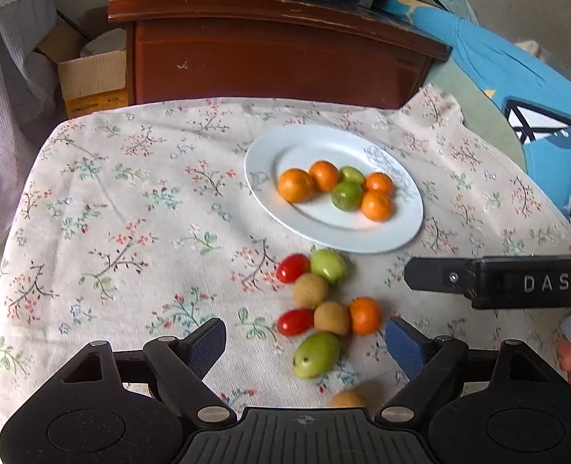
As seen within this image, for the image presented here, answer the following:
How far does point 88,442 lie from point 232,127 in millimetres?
379

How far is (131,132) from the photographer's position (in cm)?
34.5

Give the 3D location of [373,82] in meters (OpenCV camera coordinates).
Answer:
(0.133, -0.236, 0.439)

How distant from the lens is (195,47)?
1.075 feet

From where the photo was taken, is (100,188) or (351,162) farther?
(351,162)

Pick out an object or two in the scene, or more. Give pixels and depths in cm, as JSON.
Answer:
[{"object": "tangerine", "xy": [365, 316], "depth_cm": 21.6}, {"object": "dark wooden cabinet", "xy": [272, 66], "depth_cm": 38.2}, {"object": "cardboard box", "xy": [91, 78], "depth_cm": 40.0}, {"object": "white plate", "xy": [327, 238], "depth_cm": 27.5}]

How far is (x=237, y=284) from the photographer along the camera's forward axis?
0.797ft

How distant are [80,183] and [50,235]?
0.07m

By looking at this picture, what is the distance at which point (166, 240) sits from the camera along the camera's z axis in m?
0.26

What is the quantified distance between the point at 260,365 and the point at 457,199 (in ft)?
1.14

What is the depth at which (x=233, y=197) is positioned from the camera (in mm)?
303

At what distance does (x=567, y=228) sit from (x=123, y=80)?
67.9 cm

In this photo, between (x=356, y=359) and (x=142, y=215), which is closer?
(x=356, y=359)

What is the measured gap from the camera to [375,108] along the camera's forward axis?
47.9 cm

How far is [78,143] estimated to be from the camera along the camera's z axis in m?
0.31

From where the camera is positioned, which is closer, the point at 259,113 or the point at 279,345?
the point at 279,345

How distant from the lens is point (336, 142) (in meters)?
0.39

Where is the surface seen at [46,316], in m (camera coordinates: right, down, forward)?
(-0.185, 0.061, 0.182)
